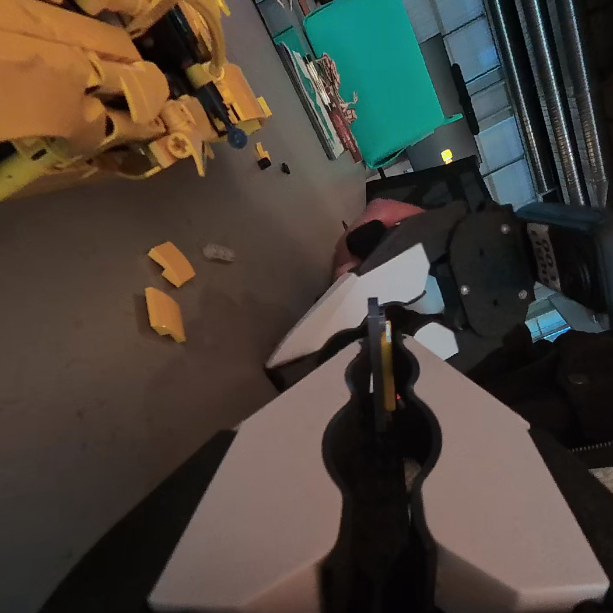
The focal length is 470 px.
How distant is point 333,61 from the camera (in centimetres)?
130.9

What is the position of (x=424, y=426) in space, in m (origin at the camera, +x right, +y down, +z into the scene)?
(0.026, 0.026, 0.094)

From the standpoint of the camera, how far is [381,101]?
1.39 meters

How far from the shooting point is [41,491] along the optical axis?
11.6 cm

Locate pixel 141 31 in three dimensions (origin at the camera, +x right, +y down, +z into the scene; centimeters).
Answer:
(-4.4, -7.6, 16.4)

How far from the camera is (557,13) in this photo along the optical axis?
4940 mm

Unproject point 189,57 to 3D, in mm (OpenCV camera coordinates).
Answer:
(-41, -94, 217)

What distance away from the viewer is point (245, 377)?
0.22 metres

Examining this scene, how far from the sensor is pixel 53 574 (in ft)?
0.35

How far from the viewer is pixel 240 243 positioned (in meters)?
0.30

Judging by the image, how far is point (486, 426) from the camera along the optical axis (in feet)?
0.29

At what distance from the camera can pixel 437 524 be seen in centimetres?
6.8
